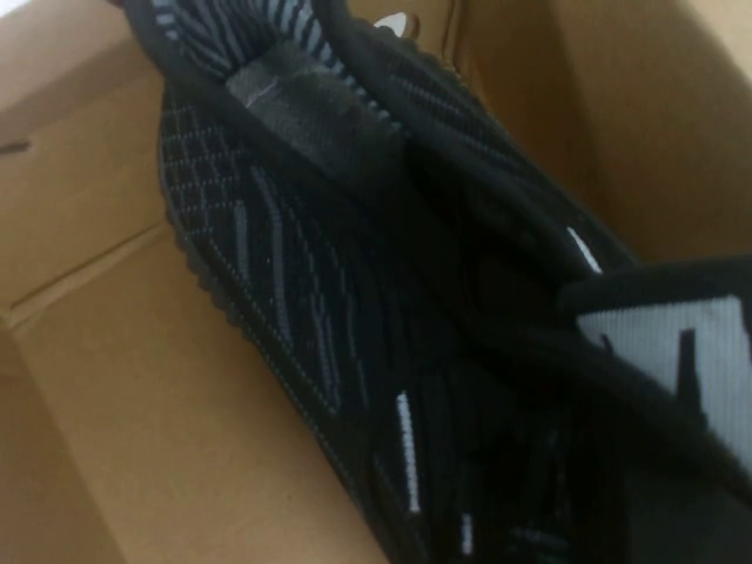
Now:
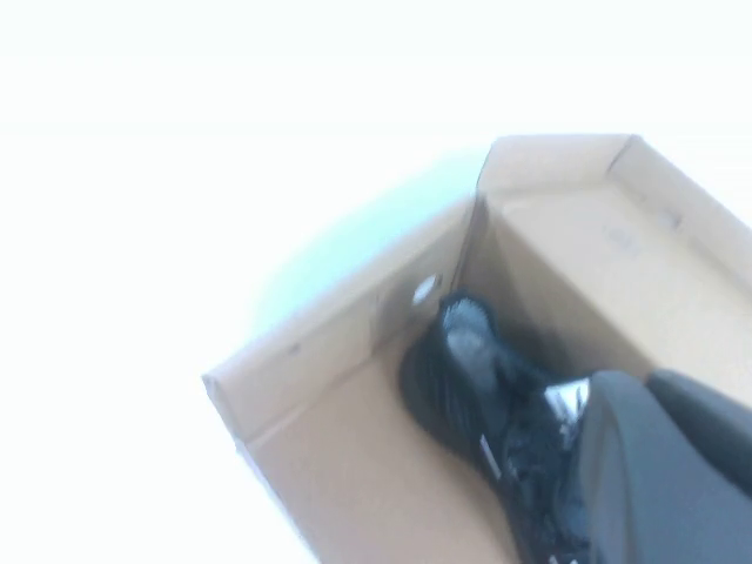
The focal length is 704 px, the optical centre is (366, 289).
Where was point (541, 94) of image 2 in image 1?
out of view
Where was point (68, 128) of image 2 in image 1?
out of view
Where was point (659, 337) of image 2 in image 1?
out of view
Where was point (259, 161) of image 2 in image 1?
out of view
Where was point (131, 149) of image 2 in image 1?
out of view
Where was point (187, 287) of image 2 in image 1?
out of view
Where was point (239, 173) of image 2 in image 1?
out of view
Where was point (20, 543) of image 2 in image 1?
out of view
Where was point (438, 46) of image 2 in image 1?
out of view
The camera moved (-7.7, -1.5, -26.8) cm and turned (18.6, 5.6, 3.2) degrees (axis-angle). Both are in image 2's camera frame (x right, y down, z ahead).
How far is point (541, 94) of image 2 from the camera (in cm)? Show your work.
Same point in image 1: out of view, so can't triangulate
Depth ≈ 70.2 cm
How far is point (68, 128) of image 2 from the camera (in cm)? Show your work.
Same point in image 1: out of view, so can't triangulate
Depth ≈ 69.2 cm
